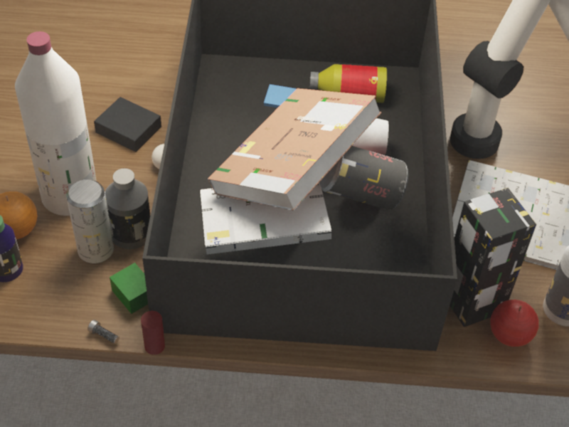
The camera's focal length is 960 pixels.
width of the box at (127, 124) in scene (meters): 0.09
